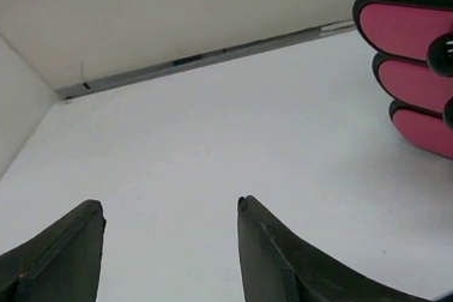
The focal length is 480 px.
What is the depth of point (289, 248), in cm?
9.9
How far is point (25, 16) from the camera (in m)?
0.908
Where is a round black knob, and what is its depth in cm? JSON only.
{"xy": [452, 53], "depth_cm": 31.0}
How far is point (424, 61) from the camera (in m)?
0.359
